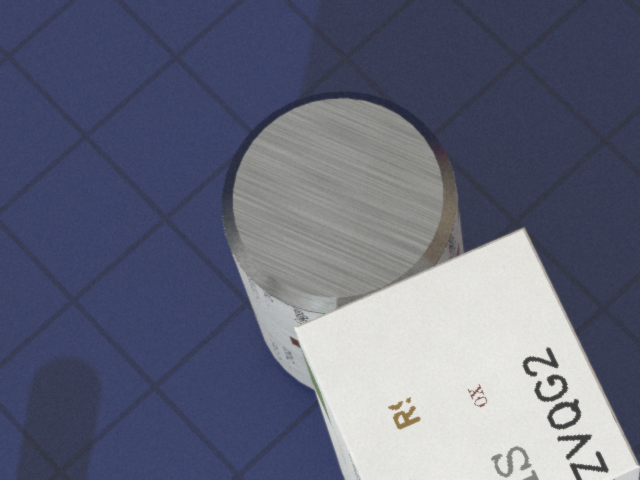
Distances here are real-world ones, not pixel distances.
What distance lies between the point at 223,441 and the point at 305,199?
0.13m

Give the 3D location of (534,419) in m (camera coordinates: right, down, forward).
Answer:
(0.059, 0.049, 0.709)

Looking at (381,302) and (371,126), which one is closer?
(381,302)

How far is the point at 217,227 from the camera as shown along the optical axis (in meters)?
0.92

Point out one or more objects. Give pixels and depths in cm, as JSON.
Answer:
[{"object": "can", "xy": [335, 210], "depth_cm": 80.5}]

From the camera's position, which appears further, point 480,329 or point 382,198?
point 382,198

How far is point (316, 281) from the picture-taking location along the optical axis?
0.80m

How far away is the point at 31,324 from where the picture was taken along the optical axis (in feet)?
3.01

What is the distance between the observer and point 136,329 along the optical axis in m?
0.91

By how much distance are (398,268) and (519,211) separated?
129 millimetres

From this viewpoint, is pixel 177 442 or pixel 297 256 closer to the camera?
pixel 297 256

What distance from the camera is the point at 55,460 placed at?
2.957 feet

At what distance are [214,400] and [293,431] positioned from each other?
3.0cm

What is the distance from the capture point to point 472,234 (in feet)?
3.00

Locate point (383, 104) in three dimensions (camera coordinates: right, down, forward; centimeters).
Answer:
(2.0, -4.3, 81.6)

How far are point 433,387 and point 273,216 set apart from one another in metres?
0.11

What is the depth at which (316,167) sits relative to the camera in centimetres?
81.0

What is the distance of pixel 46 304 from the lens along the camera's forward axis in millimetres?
920
